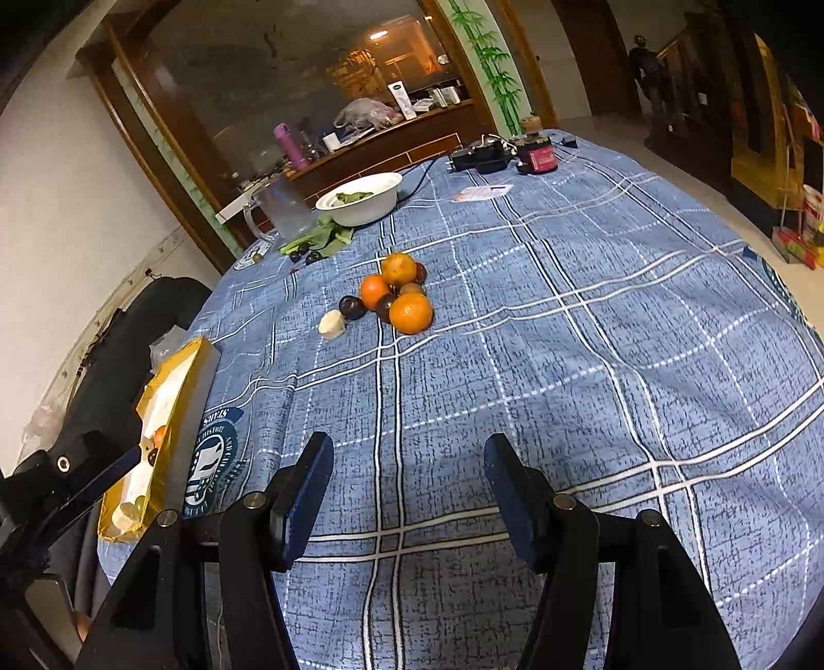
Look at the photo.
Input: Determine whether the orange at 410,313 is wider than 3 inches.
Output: no
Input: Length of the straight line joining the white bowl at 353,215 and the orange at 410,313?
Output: ~11.4 inches
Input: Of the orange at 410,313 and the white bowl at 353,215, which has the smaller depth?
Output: the orange
